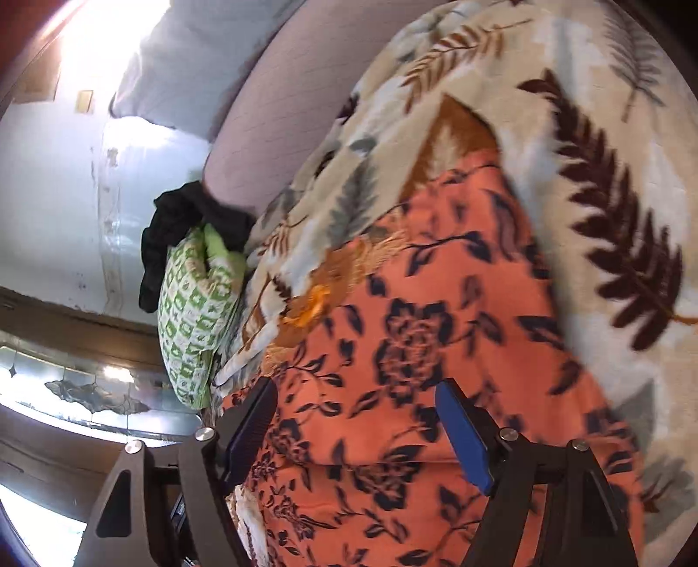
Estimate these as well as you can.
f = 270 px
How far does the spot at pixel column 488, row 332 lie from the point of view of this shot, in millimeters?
132
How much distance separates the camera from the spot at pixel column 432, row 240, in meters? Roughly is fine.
0.18
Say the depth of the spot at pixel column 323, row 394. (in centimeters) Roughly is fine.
23
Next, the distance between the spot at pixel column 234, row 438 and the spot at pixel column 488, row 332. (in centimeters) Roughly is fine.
13
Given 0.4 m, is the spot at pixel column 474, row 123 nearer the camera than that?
yes
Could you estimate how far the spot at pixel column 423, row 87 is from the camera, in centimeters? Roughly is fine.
22
